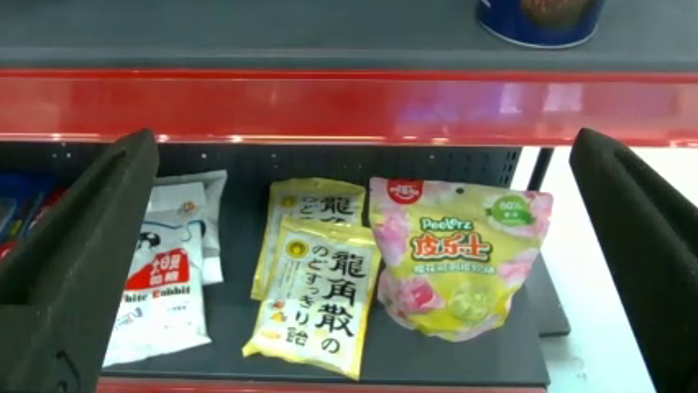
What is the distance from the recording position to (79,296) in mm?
85

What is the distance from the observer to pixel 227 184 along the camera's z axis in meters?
0.789

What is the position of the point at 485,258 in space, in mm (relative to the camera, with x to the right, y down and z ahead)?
(145, 67, 598)

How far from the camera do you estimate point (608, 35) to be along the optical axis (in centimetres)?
30.6

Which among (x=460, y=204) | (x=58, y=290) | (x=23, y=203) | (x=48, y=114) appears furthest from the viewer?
(x=23, y=203)

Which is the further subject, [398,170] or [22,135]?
[398,170]

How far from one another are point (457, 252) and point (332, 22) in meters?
0.351

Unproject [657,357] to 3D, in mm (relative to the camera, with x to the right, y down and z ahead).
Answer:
(53, 28, 98)

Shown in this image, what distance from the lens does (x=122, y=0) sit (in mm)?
325

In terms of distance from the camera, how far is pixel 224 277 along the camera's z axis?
27.66 inches

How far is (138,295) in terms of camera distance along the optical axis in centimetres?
63.7

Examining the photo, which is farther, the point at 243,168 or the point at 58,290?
the point at 243,168

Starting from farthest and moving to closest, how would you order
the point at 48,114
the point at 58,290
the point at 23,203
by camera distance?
1. the point at 23,203
2. the point at 48,114
3. the point at 58,290

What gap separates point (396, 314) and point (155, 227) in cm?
32.1

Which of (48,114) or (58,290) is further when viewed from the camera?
(48,114)

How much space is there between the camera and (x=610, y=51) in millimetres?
295

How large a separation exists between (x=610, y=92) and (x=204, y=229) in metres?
0.526

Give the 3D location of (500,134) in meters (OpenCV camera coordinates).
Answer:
(0.082, -0.035, 0.302)

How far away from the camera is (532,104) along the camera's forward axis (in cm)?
29.5

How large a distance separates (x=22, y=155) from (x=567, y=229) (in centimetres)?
124.6

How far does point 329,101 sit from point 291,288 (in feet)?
1.377

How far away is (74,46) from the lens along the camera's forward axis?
0.286 meters

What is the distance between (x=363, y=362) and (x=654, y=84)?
1.510ft
